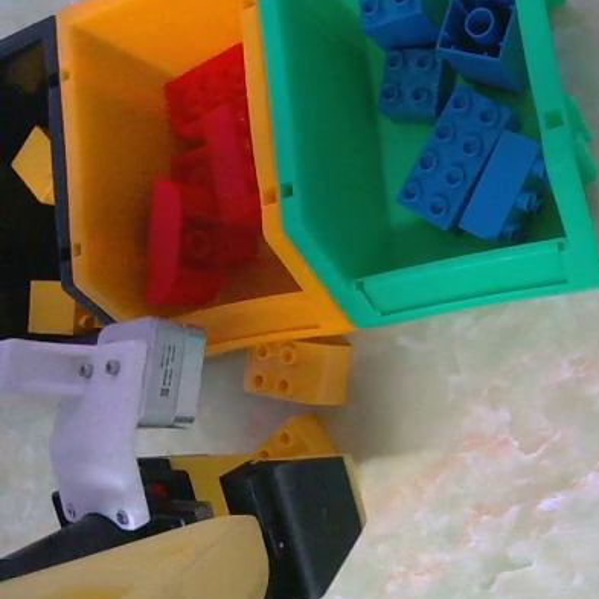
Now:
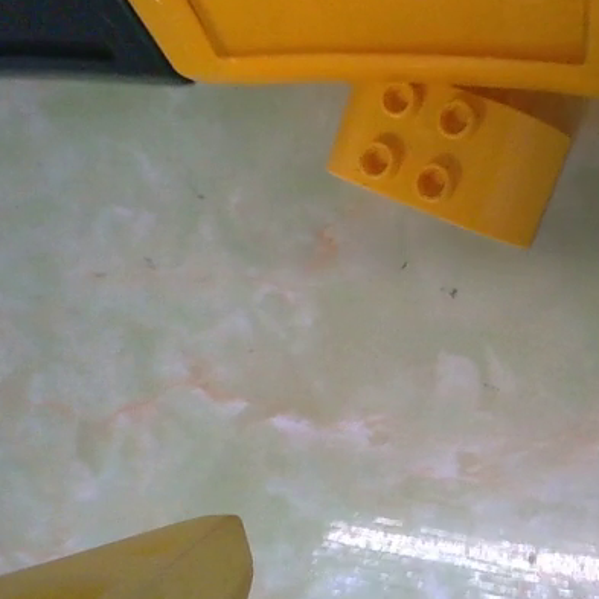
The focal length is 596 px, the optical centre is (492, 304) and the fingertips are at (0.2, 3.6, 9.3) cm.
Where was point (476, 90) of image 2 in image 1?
[293, 340]
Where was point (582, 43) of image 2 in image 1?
[316, 320]
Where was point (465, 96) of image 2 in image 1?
[290, 343]
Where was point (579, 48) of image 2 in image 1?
[316, 322]
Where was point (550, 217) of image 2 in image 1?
[353, 385]
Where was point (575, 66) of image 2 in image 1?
[317, 328]
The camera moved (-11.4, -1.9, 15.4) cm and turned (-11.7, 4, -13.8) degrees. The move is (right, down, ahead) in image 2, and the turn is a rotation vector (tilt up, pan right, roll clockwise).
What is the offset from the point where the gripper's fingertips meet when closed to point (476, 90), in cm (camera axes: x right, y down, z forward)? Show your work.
Same point in image 1: (293, 340)
Lens distortion: small
With the camera's turn undone = (293, 340) rotated by (11.7, -4, 13.8) degrees = (254, 162)
Shift in x = 254 - 476 = -222 px
Pixels from centre = 254 - 492 = -238 px
Depth = (focal length * move right - pixels from centre * move ahead) / shift = (596 * (-11.4) - (-238) * 15.4) / (-222) = (-6794.4 - (-3665.2)) / (-222) = -3129.2 / (-222) = 14.1 cm
Right of the camera = (x - centre x) * depth / focal length = (476 - 492) * 14.1 / 596 = -0.4 cm
Down from the camera = (y - centre y) * depth / focal length = (90 - 304) * 14.1 / 596 = -5.1 cm
Offset = (right, down, depth) - fingertips = (-0.4, -5.1, 14.1) - (0.2, 3.6, 9.3) = (-0.6, -8.7, 4.8) cm
Between the fingers? no
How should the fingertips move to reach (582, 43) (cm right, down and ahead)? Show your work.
Same point in image 1: (316, 320)
Lens distortion: small
With the camera's turn undone = (316, 320) rotated by (11.7, -4, 13.8) degrees = (282, 147)
Shift in x = 282 - 582 = -300 px
Pixels from centre = 282 - 492 = -210 px
Depth = (focal length * move right - pixels from centre * move ahead) / shift = (596 * (-11.4) - (-210) * 15.4) / (-300) = (-6794.4 - (-3234)) / (-300) = -3560.4 / (-300) = 11.9 cm
Right of the camera = (x - centre x) * depth / focal length = (582 - 492) * 11.9 / 596 = 1.8 cm
Down from the camera = (y - centre y) * depth / focal length = (43 - 304) * 11.9 / 596 = -5.2 cm
Offset = (right, down, depth) - fingertips = (1.8, -5.2, 11.9) - (0.2, 3.6, 9.3) = (1.6, -8.8, 2.6) cm
Between the fingers? no
